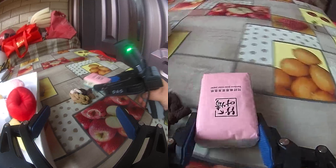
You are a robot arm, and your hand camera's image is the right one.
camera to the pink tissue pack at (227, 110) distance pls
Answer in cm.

10.4 cm

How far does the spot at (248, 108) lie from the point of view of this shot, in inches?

4.2 in

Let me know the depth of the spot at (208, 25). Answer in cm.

25.5 cm

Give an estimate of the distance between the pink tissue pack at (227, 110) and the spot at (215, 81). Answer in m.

0.034 m

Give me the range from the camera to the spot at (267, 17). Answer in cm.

30.7 cm

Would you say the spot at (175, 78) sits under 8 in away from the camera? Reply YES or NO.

YES

